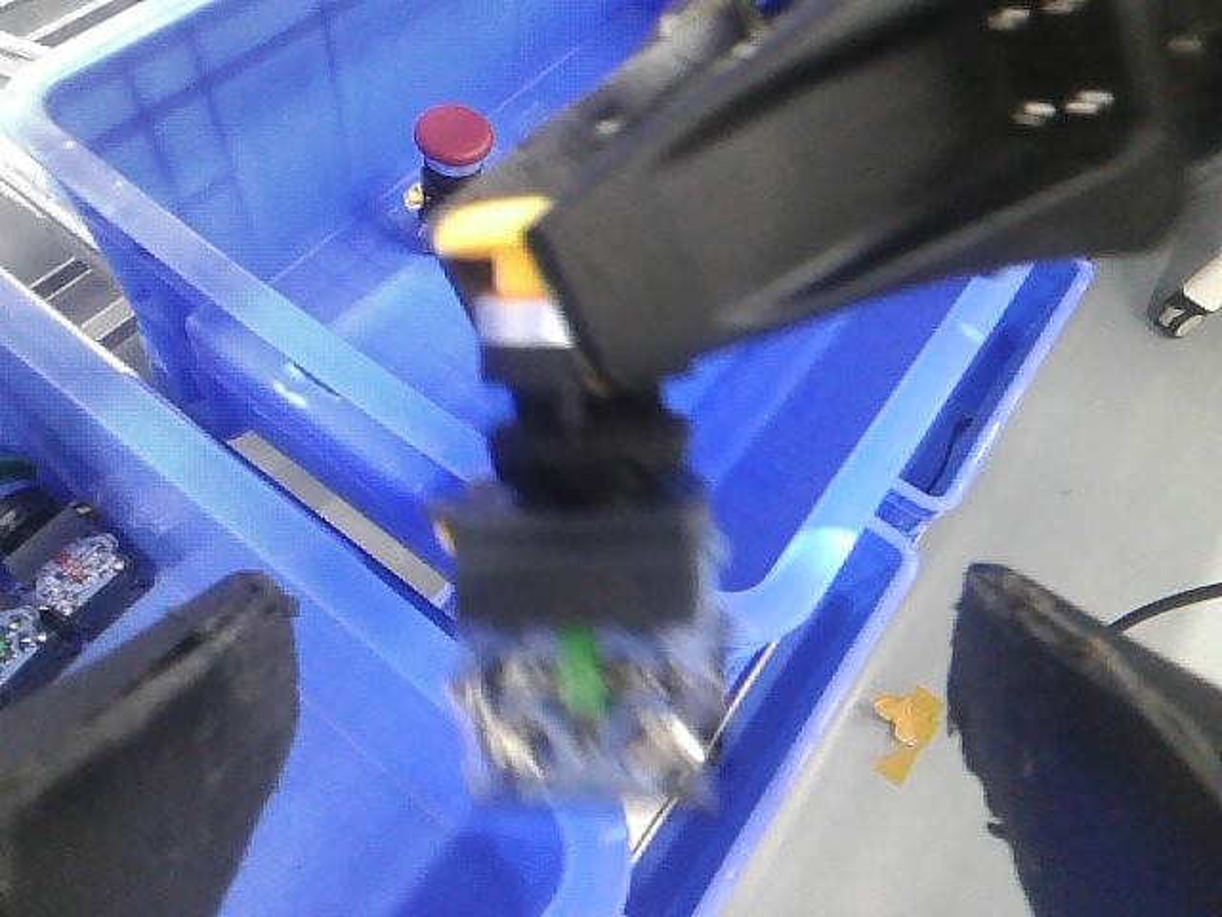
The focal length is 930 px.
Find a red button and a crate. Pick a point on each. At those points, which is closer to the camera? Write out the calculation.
Red button: at (455, 134), depth ~ 45.6 cm
Crate: at (371, 830), depth ~ 36.6 cm
Depths: 36.6 < 45.6
Answer: crate
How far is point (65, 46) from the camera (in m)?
0.340
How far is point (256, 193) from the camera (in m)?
0.444
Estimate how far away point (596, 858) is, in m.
0.246
